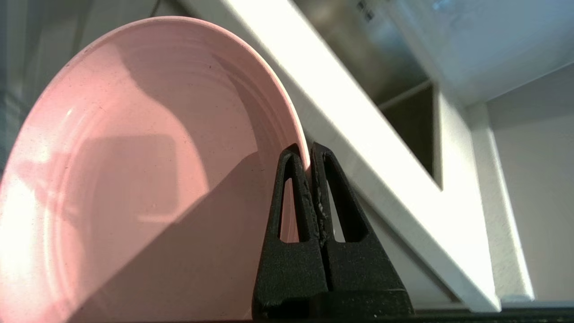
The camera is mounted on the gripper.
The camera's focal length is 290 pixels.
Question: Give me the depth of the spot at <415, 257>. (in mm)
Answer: 421mm

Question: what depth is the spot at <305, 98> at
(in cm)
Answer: 31.9cm

